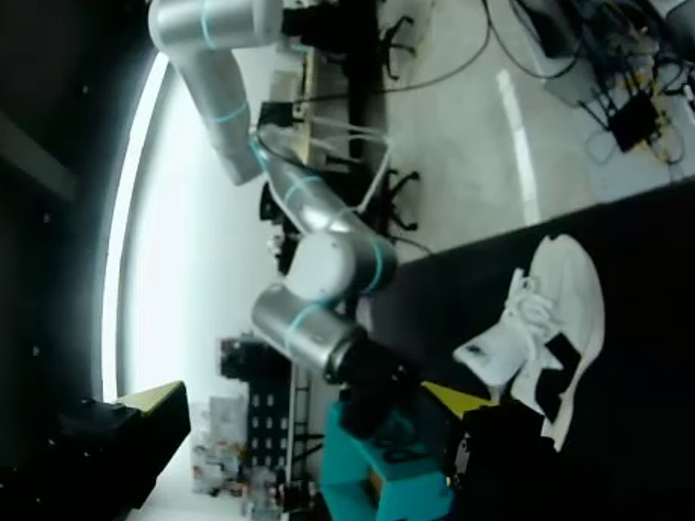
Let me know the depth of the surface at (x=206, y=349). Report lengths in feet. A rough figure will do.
Around 9 ft
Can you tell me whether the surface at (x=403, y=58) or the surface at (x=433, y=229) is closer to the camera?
The surface at (x=433, y=229)
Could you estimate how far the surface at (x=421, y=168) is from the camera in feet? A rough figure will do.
Around 7 ft
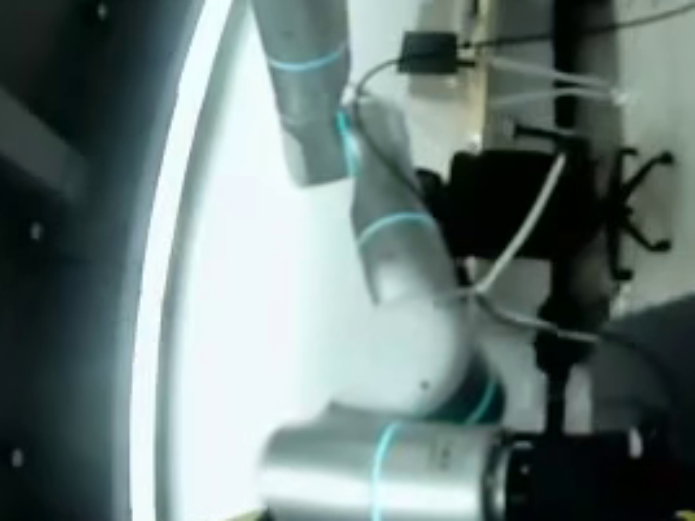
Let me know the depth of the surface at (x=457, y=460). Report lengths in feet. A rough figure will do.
Around 1 ft
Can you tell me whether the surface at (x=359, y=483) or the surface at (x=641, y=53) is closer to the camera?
The surface at (x=359, y=483)
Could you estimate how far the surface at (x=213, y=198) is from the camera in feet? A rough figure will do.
Around 11 ft
